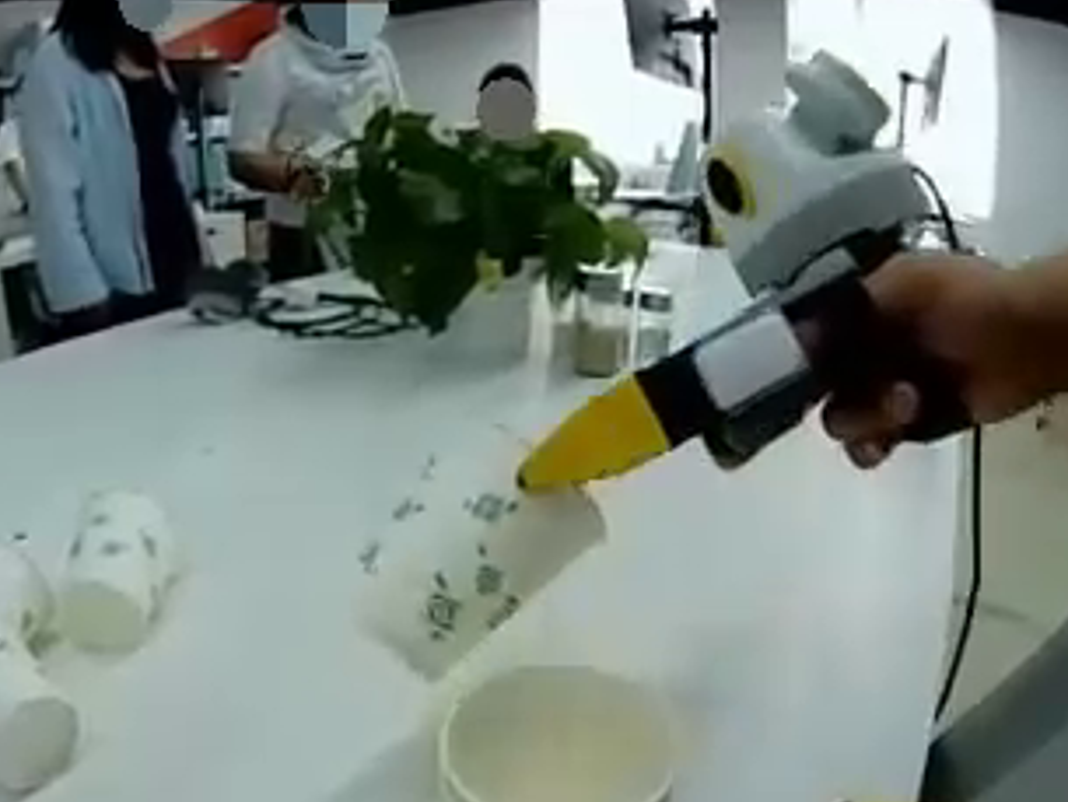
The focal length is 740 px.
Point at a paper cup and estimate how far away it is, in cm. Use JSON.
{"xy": [470, 548], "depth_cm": 24.5}
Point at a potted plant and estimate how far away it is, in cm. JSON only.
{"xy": [439, 215], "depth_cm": 73.3}
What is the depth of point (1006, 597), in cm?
169.2
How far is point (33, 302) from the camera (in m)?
2.701
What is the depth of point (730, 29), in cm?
483.6
